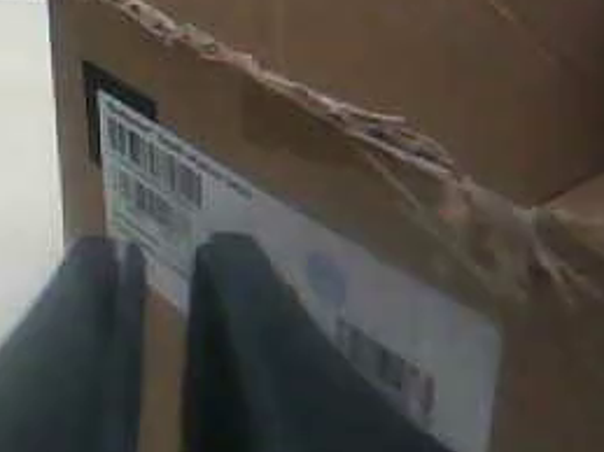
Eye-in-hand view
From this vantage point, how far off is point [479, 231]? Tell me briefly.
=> The camera is separated from point [479, 231] by 6.6 inches.
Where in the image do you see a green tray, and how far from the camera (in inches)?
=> I can't find the green tray in this picture.
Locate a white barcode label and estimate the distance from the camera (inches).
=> [364, 299], 7.6 inches
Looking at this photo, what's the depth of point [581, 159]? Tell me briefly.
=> Looking through the camera, point [581, 159] is about 19.8 inches away.
